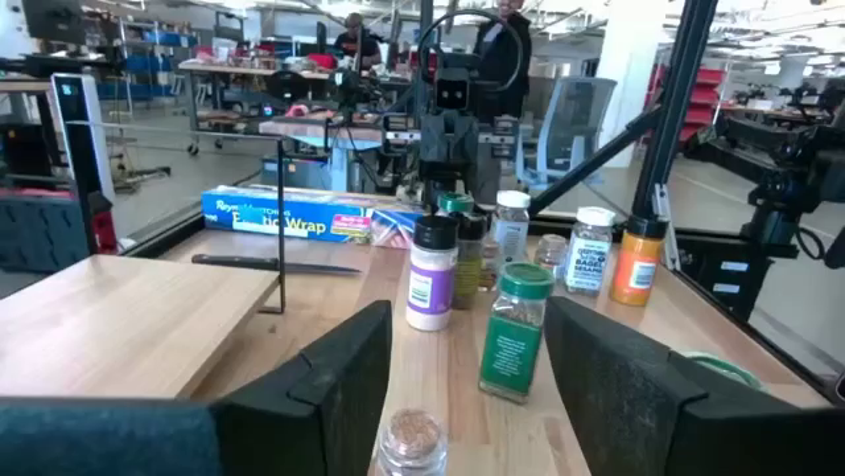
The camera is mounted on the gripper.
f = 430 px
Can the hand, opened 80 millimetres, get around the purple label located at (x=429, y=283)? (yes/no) Yes
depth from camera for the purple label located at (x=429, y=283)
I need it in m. Close to 0.418 metres.
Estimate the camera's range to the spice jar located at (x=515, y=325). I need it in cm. It's 32.3 centimetres away.
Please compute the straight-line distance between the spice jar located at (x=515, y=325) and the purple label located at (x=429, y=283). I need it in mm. 117 millimetres
